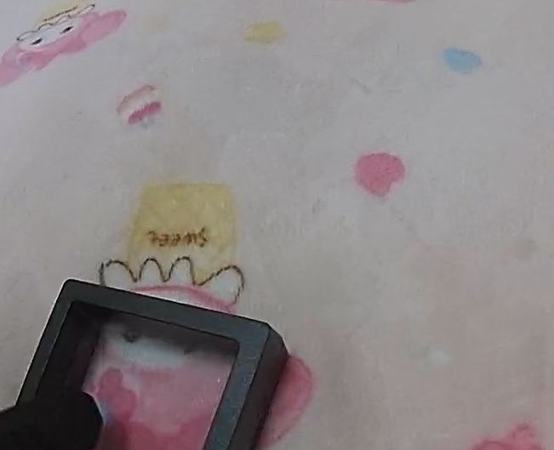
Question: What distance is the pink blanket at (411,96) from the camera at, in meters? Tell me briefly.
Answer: Measured from the camera, the pink blanket at (411,96) is 0.191 m away.

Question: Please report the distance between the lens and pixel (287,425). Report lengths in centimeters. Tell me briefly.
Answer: Pixel (287,425) appears at a camera distance of 12.6 cm.

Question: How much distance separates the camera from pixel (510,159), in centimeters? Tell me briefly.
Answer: Relative to the camera, pixel (510,159) sits at a depth of 16.8 cm.

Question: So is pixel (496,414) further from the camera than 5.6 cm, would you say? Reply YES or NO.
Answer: YES

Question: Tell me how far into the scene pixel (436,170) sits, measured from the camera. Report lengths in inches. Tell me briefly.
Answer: Pixel (436,170) has a depth from the camera of 6.6 in.

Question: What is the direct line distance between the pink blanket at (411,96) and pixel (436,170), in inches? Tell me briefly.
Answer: Measured point to point, the pink blanket at (411,96) and pixel (436,170) are 1.5 in apart.

